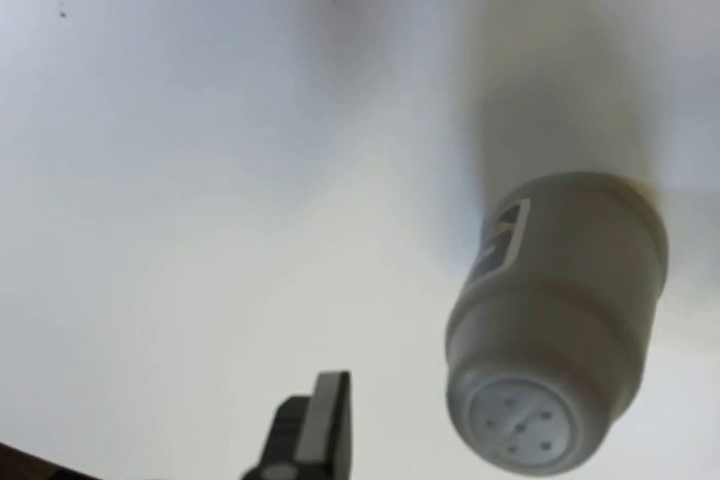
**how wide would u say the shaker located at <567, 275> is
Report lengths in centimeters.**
About 3.9 centimeters.

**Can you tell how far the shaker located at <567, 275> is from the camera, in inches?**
About 5.8 inches.

